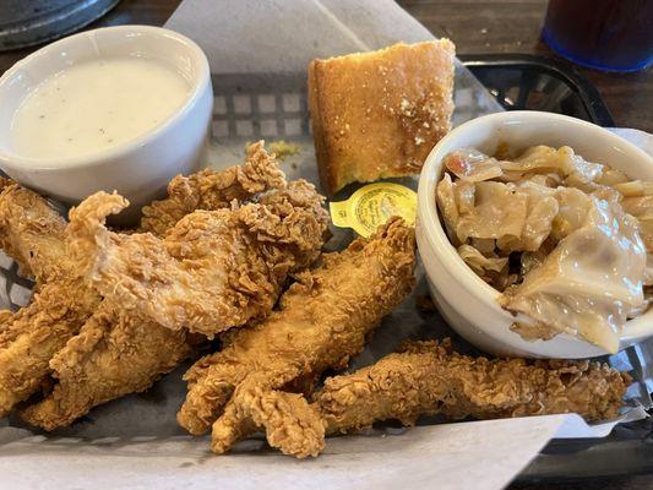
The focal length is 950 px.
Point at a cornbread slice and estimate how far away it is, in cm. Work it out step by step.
Position in the image: (380, 110)
Opposite edges: (317, 162), (453, 49)
Size in the image = sqrt((453 - 317)^2 + (162 - 49)^2) = 177 px
Real size: about 7.9 cm
Depth = focal length * real size / size in the image = 950 * 7.9 / 177 = 42.4 cm
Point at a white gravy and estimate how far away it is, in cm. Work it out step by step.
Position in the image: (96, 107)
Opposite edges: (11, 134), (184, 79)
Size in the image = sqrt((184 - 11)^2 + (134 - 79)^2) = 182 px
Real size: about 7.5 cm
Depth = focal length * real size / size in the image = 950 * 7.5 / 182 = 39.1 cm
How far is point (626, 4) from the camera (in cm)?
47.5
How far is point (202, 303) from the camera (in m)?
0.334
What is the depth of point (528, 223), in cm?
32.7
